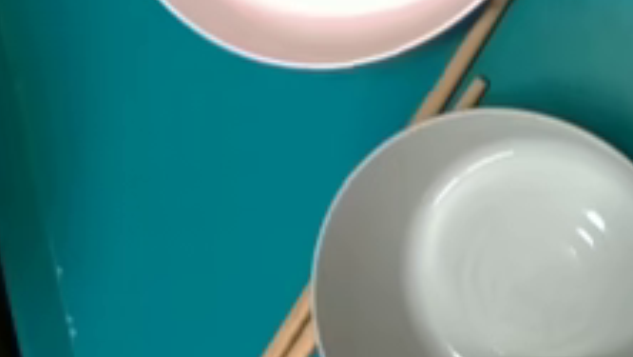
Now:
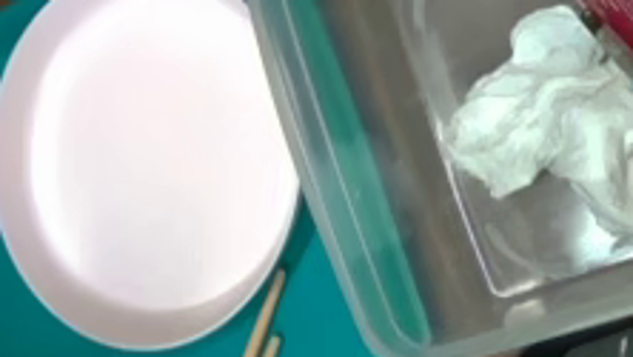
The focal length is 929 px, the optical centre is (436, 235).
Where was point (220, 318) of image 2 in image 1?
[407, 40]
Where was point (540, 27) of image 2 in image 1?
out of view
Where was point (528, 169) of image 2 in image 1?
out of view
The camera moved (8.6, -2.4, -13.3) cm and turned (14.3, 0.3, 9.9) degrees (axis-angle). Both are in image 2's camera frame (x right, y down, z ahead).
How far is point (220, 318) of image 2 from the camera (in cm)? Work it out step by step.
Same point in image 1: (407, 40)
Lens distortion: small
With the camera's turn undone = (407, 40) rotated by (-14.3, -0.3, -9.9) degrees = (390, 282)
Shift in x = 390 - 220 = 170 px
Pixels from centre = 390 - 436 = -46 px
Depth = (focal length * move right - pixels from centre * move ahead) / shift = (929 * 8.6 - (-46) * (-13.3)) / 170 = (7989.4 - 611.8) / 170 = 7377.6 / 170 = 43.4 cm
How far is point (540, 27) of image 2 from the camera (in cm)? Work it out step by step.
Same point in image 1: out of view, so can't triangulate
Depth by eye: about 36.2 cm
